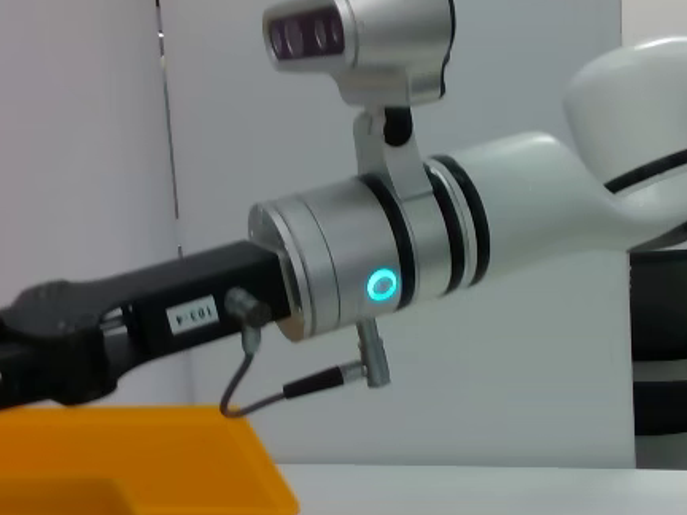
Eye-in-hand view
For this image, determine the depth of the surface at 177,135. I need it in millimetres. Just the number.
890
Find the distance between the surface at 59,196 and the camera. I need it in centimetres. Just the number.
73.2
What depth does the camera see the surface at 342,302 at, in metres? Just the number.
0.418
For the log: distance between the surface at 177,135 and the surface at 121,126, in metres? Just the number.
0.077
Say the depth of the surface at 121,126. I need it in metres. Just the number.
0.820
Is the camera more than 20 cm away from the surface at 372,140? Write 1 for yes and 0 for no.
1
